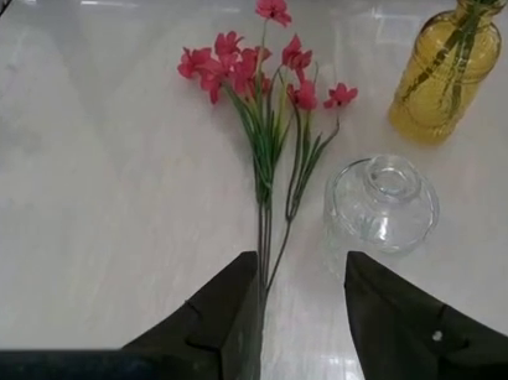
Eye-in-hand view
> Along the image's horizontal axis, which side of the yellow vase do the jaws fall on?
left
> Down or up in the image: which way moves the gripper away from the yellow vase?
down
